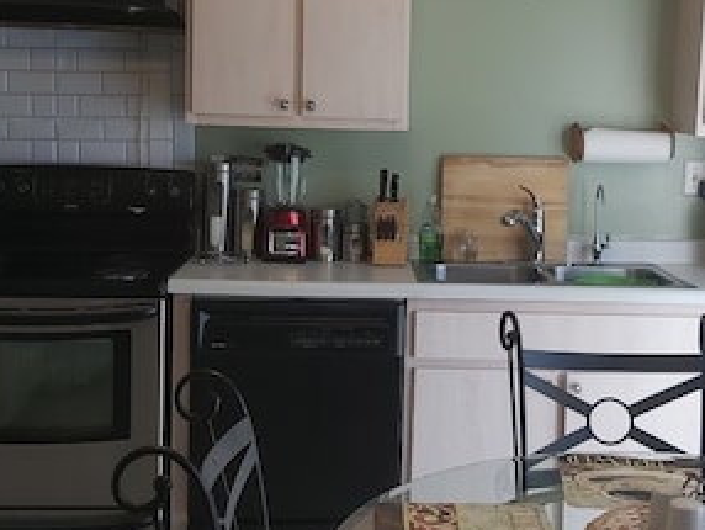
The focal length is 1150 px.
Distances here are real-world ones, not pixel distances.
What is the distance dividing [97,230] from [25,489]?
2.84 ft

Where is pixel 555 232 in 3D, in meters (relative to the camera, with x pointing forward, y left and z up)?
(3.80, -0.68, 0.11)

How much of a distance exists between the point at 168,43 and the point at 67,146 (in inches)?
18.6

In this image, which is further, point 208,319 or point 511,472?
point 208,319

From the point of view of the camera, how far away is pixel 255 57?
349cm

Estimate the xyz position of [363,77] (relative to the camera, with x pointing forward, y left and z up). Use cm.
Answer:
(349, -4, 57)

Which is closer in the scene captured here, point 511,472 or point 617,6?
point 511,472

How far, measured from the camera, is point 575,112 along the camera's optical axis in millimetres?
3802

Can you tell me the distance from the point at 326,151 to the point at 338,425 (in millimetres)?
969

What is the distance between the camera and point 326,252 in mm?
3734

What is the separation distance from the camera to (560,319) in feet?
10.8

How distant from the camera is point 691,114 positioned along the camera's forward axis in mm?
3558

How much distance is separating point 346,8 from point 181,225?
0.89 metres

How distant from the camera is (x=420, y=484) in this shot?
221 cm

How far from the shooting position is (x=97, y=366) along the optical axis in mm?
3325

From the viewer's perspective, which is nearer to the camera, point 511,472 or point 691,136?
point 511,472

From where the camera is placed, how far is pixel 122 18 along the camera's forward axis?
3.43m

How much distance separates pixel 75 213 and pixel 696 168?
2.05 m

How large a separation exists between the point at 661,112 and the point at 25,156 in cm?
210

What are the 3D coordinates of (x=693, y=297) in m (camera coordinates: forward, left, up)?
(3.26, -0.99, -0.09)

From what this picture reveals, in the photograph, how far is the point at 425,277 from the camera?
3.54m
